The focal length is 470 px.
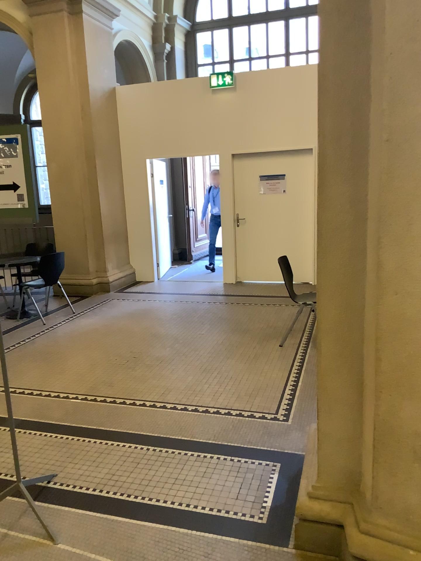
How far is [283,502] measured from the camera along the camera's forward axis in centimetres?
226

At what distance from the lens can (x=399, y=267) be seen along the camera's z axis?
1505mm

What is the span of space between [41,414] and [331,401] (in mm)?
2215

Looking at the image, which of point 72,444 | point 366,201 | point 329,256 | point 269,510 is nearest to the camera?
point 366,201

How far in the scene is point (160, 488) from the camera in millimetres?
2406

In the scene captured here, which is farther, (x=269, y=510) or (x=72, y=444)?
(x=72, y=444)

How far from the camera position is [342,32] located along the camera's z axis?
1619 millimetres

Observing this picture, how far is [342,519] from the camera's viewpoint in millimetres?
1862

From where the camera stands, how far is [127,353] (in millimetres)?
4430

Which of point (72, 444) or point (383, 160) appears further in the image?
point (72, 444)

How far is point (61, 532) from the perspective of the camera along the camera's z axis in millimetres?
2135

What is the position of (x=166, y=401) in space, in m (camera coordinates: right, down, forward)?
(-0.31, 0.93, 3.40)

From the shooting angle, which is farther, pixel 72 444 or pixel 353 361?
pixel 72 444

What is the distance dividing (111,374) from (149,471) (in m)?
1.47

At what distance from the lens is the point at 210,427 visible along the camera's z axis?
299 centimetres

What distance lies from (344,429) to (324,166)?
1.06 meters

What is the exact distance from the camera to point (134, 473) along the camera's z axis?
2545 mm

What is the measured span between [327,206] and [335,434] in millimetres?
936

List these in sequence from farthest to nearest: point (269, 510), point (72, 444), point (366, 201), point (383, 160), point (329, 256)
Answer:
point (72, 444)
point (269, 510)
point (329, 256)
point (366, 201)
point (383, 160)

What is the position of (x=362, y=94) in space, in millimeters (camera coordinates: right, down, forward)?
(537, -635, 1643)

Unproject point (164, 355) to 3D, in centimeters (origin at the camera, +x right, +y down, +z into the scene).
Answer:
(-42, 75, 436)

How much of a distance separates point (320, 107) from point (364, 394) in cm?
110

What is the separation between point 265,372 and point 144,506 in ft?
5.78
